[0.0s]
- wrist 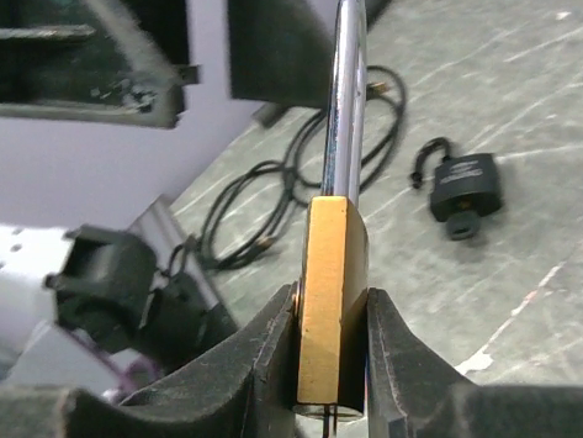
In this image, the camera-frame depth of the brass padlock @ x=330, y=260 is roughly 11.4 cm.
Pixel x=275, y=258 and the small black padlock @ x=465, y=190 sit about 21.9 cm from each other.
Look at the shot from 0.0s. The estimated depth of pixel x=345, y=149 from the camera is 12.9 cm.
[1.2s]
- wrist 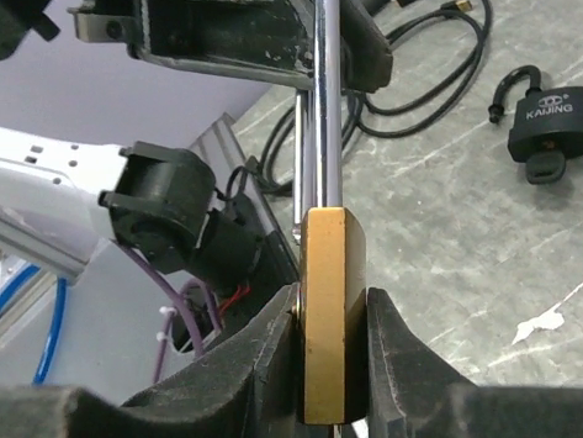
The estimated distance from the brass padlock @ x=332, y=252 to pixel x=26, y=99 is 67.0 cm.
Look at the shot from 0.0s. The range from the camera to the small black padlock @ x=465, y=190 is 40.0 cm.
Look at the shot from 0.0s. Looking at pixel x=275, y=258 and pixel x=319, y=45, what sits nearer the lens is pixel x=319, y=45.
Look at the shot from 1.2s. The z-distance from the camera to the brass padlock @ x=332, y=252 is 11.4 cm.
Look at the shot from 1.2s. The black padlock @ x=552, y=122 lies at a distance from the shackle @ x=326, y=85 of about 27.2 cm.
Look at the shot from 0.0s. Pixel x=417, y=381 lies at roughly 7.9 cm from the camera.
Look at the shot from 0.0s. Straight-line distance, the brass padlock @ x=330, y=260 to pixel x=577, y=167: 34.4 cm.
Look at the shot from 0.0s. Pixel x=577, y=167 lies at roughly 38.3 cm from the camera.
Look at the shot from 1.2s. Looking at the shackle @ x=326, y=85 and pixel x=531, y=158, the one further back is pixel x=531, y=158.
